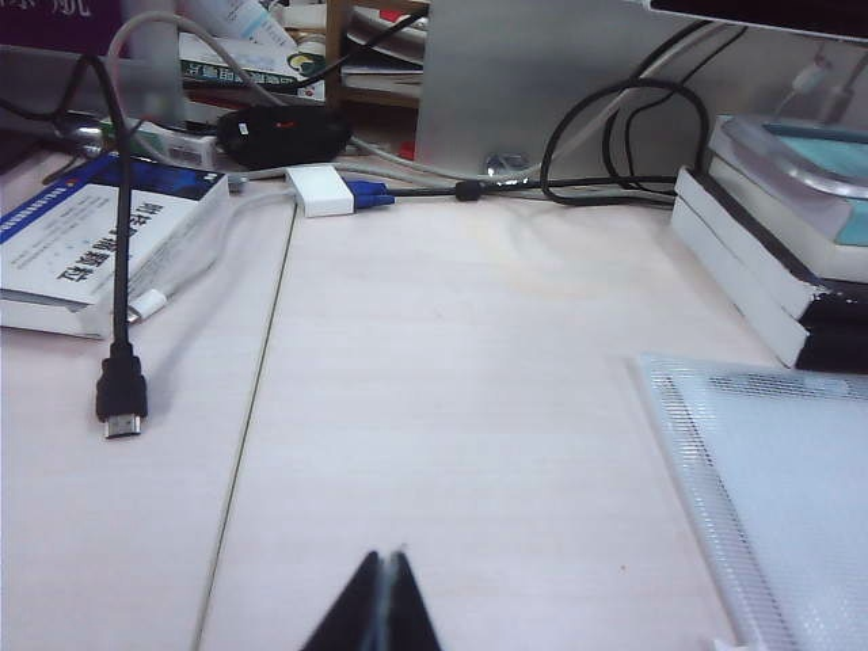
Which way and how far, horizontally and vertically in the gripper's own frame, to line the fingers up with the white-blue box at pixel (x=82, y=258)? 19.0 cm left and 5.1 cm down
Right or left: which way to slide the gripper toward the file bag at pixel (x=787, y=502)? Right
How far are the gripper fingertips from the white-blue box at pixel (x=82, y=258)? Roughly 31.5 cm
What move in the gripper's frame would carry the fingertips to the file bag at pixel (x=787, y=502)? 16.9 cm right, 13.5 cm down and 15.2 cm forward
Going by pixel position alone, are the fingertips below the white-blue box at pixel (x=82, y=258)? Yes
